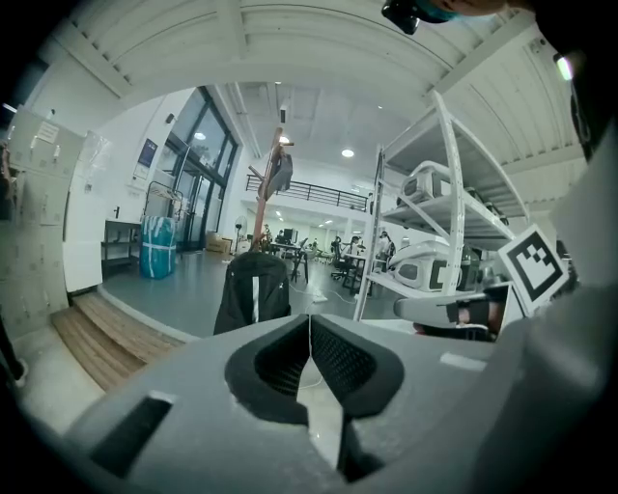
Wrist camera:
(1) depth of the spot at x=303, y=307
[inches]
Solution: roughly 74 in
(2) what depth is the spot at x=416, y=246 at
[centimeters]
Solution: roughly 67 cm
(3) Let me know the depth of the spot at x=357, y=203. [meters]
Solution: roughly 6.35 m
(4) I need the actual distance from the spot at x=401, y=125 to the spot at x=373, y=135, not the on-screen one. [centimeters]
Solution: roughly 108 cm
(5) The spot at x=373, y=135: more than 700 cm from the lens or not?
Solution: no
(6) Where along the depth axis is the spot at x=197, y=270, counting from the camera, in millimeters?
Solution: roughly 2430 mm
